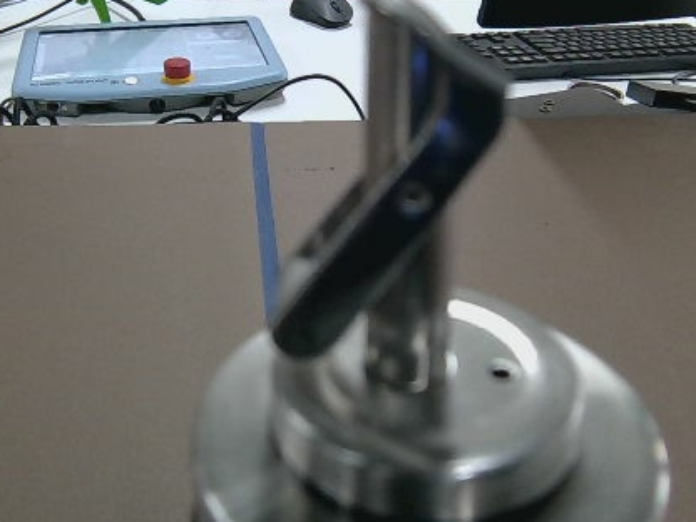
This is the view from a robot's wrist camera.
(1) Give the depth of the shiny silver cap at pixel [434, 455] relative to the camera.
Solution: ~168 mm.
(2) Where along the depth axis is pixel [492, 153], counting from the camera?
Solution: ~563 mm.
(3) What's the distance between pixel [536, 348] and the shiny silver cap at pixel [434, 455]?
Solution: ~42 mm.
